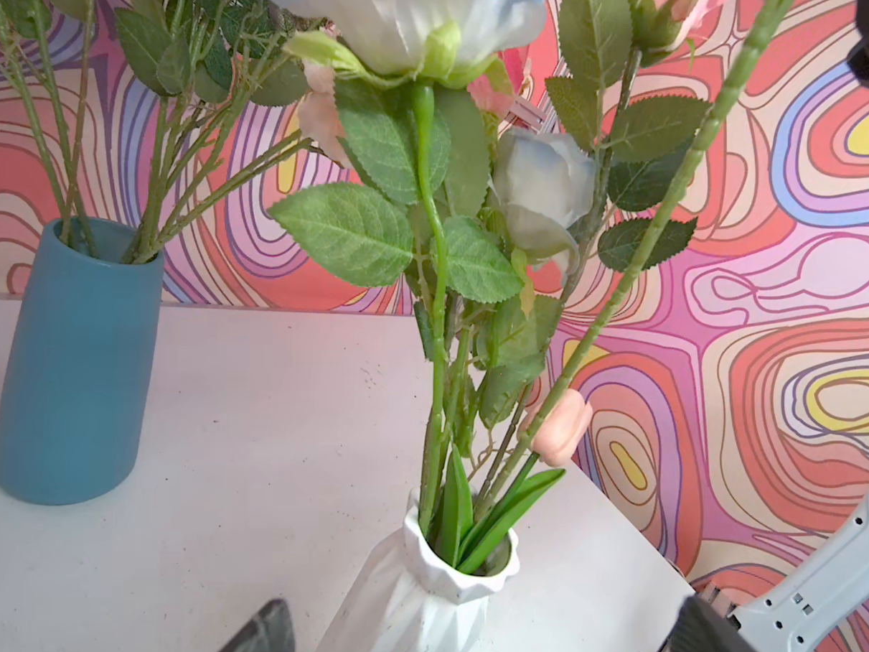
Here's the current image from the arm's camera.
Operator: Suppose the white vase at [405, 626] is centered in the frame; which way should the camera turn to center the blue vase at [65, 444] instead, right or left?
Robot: left
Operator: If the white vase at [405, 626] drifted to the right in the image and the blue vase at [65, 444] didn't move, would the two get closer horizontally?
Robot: no
